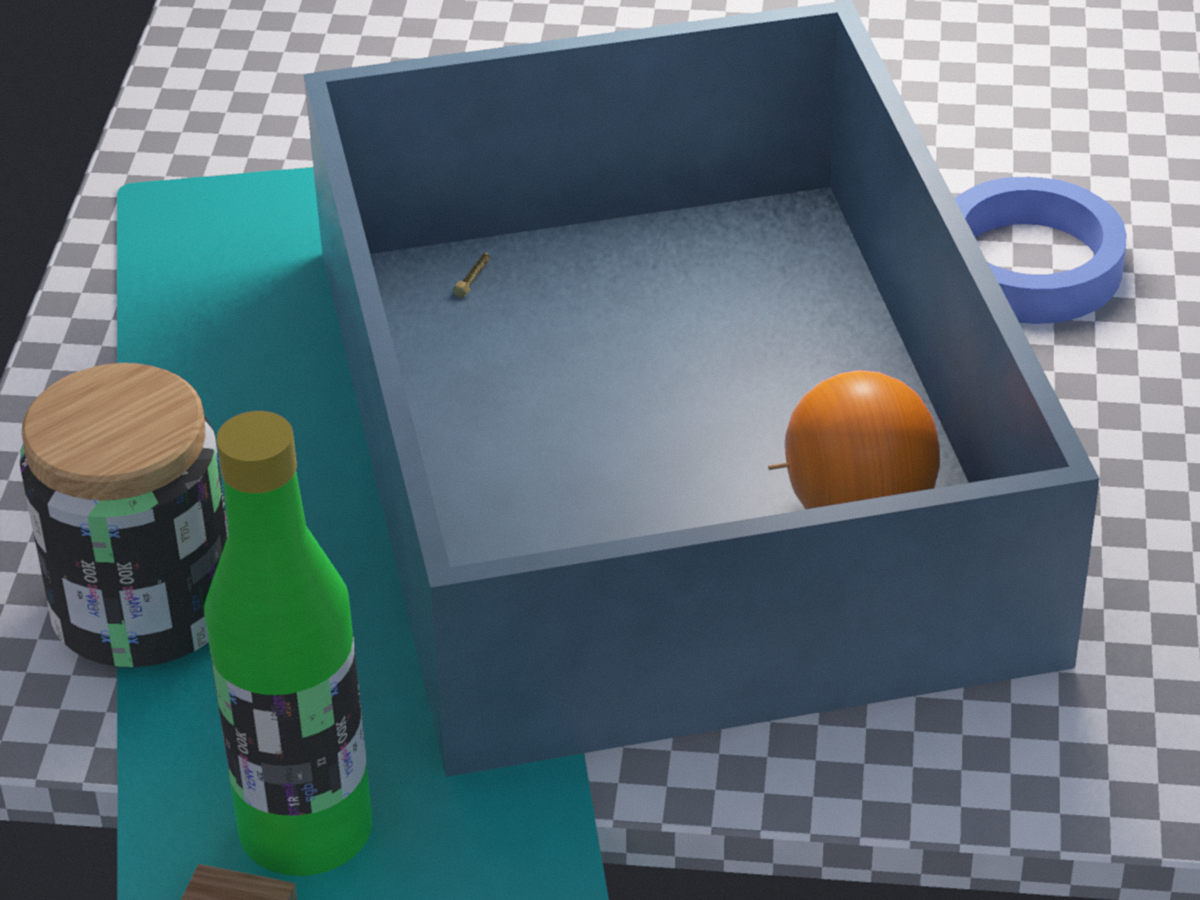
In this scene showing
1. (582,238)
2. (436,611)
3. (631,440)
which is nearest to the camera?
(436,611)

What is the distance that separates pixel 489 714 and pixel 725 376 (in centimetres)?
29.7

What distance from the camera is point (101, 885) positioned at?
2.470 meters

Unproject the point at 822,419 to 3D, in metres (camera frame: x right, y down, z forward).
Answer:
(0.106, -0.015, 1.379)

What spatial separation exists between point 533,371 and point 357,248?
14.9 centimetres

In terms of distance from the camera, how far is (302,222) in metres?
1.628

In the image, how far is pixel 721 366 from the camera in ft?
4.992

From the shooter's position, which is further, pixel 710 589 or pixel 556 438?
pixel 556 438

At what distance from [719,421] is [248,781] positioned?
0.364 meters

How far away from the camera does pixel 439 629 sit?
1.250 metres

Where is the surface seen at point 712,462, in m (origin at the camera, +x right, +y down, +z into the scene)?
(0.057, 0.006, 1.465)

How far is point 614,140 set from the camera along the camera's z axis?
1.585 m

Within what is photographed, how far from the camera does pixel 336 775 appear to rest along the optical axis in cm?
123.8

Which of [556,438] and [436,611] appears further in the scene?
[556,438]

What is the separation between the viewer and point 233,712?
1212 mm

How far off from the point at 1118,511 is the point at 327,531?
0.394 meters

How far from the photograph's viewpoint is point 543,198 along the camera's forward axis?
5.252 feet
